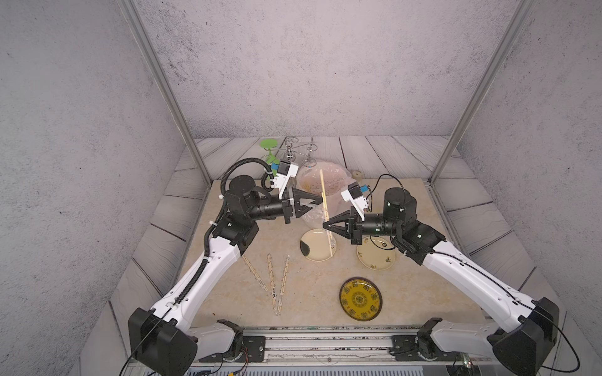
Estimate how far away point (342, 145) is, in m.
1.117
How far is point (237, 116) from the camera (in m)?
1.004
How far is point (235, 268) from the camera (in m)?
0.928
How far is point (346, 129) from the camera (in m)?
1.054
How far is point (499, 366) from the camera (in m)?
0.718
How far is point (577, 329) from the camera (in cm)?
60.3
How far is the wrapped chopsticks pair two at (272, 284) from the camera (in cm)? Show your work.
Edge pixels: (269, 254), (275, 313)
Actual span ~ 22.2 cm
Apparent span = sqrt((275 - 269)**2 + (313 - 254)**2) = 59 px
Focal length ~ 240 px
Depth = focal length * actual span / apparent span = 240 * 22.2 / 59 = 90.3 cm
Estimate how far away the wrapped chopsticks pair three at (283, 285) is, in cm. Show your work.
Edge pixels: (277, 315), (289, 255)
Actual span ~ 22.2 cm
Apparent span = sqrt((289 - 277)**2 + (315 - 255)**2) = 61 px
Depth = focal length * actual span / apparent span = 240 * 22.2 / 61 = 87.3 cm
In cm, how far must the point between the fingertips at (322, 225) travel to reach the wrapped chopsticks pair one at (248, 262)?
45.0
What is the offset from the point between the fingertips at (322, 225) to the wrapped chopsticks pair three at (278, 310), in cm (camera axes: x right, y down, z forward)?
-14.1, 31.5, 18.8
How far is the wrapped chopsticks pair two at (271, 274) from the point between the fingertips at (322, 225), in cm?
39.5
